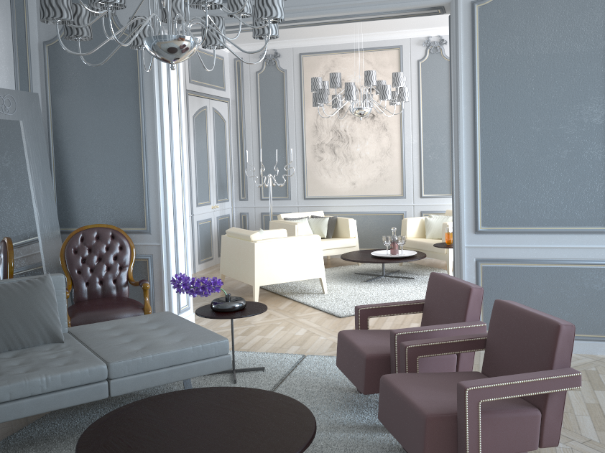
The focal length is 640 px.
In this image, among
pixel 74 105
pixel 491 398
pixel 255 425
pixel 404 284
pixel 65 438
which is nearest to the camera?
pixel 491 398

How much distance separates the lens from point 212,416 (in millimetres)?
2543

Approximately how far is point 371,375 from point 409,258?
3.50 meters

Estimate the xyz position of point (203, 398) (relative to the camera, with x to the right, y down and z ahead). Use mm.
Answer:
(-418, 729, 2739)

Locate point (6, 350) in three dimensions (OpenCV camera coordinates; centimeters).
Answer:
(-140, 59, 307)

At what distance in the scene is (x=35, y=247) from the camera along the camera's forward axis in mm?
4517

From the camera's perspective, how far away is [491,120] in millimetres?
3897

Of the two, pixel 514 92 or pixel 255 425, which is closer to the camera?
pixel 255 425

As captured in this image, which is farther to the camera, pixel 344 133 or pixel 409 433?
pixel 344 133

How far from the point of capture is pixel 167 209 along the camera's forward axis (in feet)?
15.1

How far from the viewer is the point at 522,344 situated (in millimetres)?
2438

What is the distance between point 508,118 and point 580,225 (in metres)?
0.78

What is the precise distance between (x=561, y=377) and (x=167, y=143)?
3.22 meters

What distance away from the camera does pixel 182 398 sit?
2757 millimetres

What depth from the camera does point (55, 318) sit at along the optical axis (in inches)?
127

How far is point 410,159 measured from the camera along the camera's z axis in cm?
766

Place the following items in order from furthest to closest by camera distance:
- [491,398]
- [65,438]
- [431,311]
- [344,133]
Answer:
1. [344,133]
2. [431,311]
3. [65,438]
4. [491,398]

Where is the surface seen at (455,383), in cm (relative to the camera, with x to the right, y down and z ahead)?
(60, 61, 250)

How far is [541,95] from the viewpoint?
380cm

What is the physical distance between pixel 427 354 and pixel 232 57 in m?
6.32

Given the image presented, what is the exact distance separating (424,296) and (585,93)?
2.42 metres

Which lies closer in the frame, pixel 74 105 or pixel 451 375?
pixel 451 375

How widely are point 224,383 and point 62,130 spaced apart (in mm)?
2414
